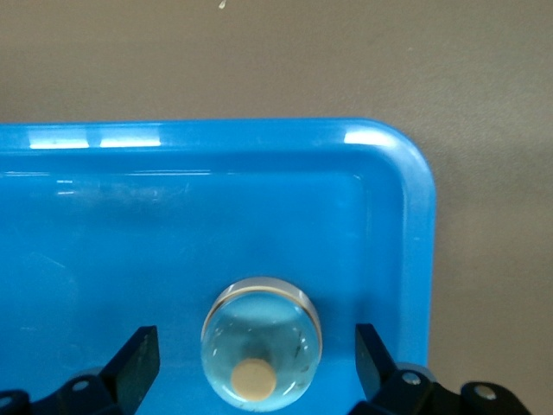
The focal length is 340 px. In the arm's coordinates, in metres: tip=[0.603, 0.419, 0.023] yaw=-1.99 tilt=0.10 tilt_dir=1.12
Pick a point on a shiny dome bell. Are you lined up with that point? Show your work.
Shiny dome bell: pixel (262, 344)
Going straight down, the gripper lands at: (256, 330)
Offset right in the picture ≈ 0.004 m
Offset up in the picture ≈ 0.001 m
Picture right, in the arm's axes = (cos(yaw), sin(yaw)) = (cos(-1.99), sin(-1.99)) = (-0.407, -0.913)
Picture up, in the arm's axes = (-sin(yaw), cos(yaw)) = (0.913, -0.407)
Move = offset right × picture right + offset up × picture up = 0.004 × (-0.407, -0.913) + 0.001 × (0.913, -0.407) = (-0.001, -0.004) m
Target = tip + move = (0.603, 0.419) + (-0.001, -0.004) = (0.602, 0.415) m
Distance to move = √((-0.001)² + (-0.004)²) = 0.004 m
Lined up (within 0.02 m)? 0.004 < 0.02, so yes
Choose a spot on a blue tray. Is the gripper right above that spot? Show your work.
Blue tray: pixel (172, 216)
Going straight down, the gripper lands at: (256, 330)
Offset right in the picture ≈ -0.048 m
Offset up in the picture ≈ 0.054 m
Picture right, in the arm's axes = (cos(yaw), sin(yaw)) = (cos(-1.99), sin(-1.99)) = (-0.407, -0.913)
Picture up, in the arm's axes = (-sin(yaw), cos(yaw)) = (0.913, -0.407)
Move = offset right × picture right + offset up × picture up = -0.048 × (-0.407, -0.913) + 0.054 × (0.913, -0.407) = (0.069, 0.022) m
Target = tip + move = (0.603, 0.419) + (0.069, 0.022) = (0.672, 0.441) m
Distance to move = √(0.069² + 0.022²) = 0.072 m
Lined up (within 0.02 m)? 0.072 ≥ 0.02, so no
